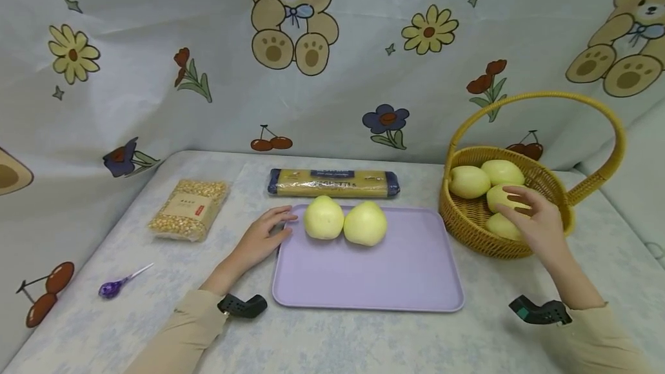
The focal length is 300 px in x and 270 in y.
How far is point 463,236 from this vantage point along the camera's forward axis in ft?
1.74

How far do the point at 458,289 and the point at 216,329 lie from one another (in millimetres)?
364

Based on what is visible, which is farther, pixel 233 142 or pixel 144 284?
pixel 233 142

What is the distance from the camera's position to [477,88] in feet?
1.93

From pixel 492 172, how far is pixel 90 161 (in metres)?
0.73

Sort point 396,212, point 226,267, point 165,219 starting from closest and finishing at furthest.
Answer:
1. point 226,267
2. point 165,219
3. point 396,212

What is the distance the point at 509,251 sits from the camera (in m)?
0.50

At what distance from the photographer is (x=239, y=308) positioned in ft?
1.46

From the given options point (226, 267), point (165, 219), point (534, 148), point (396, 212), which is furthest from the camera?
point (534, 148)

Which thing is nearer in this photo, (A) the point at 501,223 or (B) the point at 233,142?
(A) the point at 501,223

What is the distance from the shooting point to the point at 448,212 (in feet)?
1.80

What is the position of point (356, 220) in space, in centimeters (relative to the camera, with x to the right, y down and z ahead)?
(4.2, 6.4, 52.9)

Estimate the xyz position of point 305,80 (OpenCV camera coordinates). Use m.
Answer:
(-0.053, -0.235, 0.592)

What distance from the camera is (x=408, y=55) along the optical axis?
513 millimetres

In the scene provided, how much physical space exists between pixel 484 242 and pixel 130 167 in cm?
66.0

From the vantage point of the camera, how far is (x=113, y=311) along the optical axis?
0.47 meters

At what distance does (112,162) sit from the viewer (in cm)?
54.7

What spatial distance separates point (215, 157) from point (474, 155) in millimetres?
594

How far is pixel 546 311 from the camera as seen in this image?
38.6 cm

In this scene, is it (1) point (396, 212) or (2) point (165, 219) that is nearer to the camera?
(2) point (165, 219)

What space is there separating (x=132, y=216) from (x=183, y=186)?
11.8 cm

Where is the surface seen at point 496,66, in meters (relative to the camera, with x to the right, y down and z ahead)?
(0.310, -0.253, 0.553)

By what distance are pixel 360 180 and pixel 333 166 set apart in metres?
0.10
